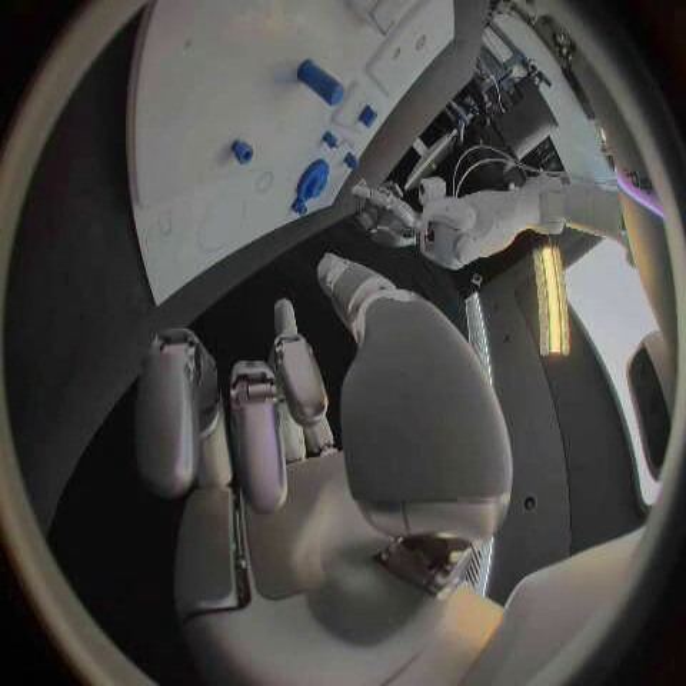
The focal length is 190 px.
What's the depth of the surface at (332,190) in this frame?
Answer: Approximately 35 cm.
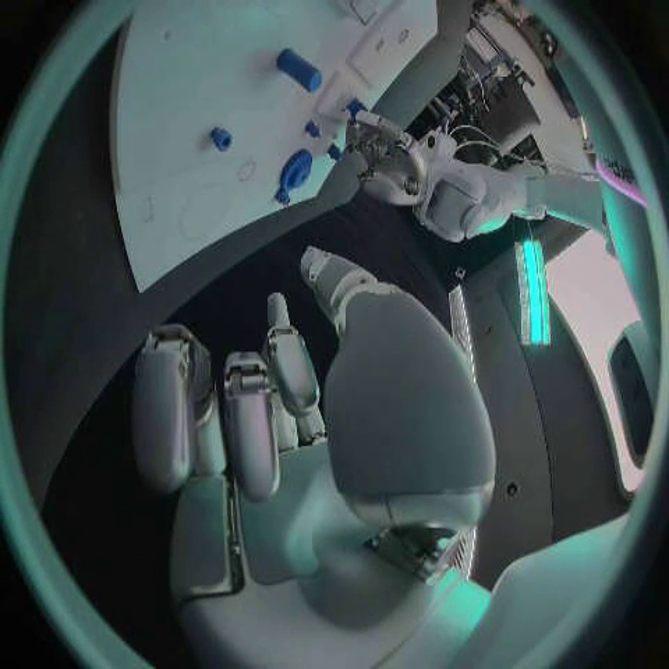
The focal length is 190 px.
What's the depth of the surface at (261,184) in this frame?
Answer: Approximately 21 cm.
